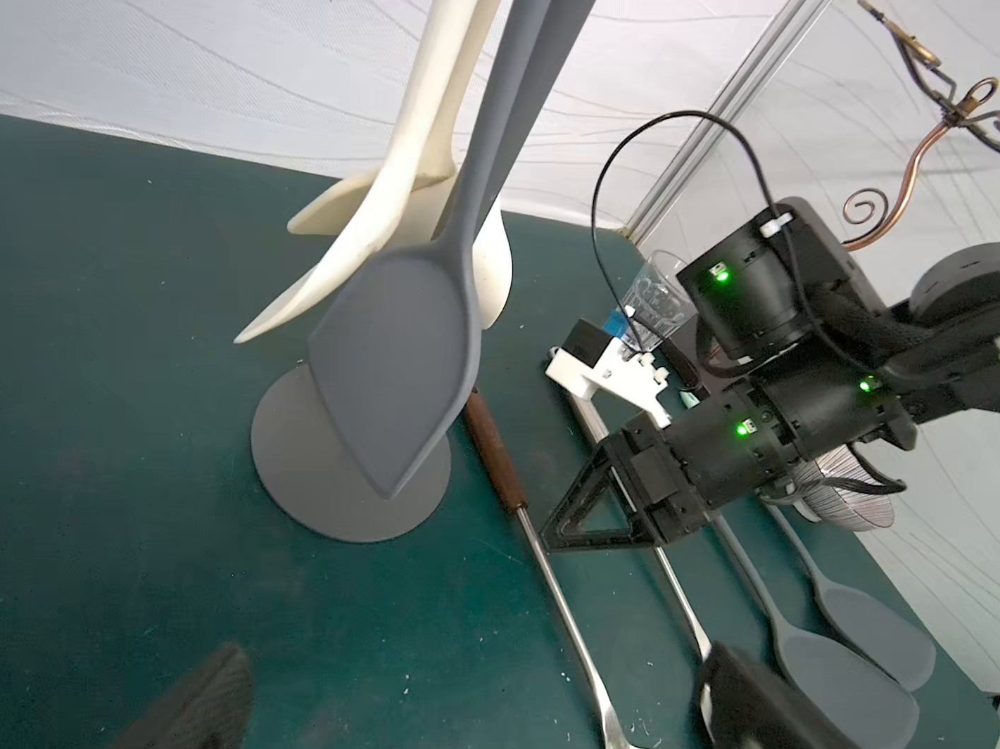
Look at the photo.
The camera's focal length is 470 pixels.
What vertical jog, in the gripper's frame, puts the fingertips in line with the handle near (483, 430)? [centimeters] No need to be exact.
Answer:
Down: 9 centimeters
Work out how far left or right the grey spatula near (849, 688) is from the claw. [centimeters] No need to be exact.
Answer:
Right: 29 centimeters
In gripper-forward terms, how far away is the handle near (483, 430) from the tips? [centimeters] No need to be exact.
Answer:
26 centimeters
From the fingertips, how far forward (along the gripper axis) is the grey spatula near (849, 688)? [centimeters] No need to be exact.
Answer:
17 centimeters
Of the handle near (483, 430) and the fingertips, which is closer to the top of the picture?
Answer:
The handle near (483, 430)
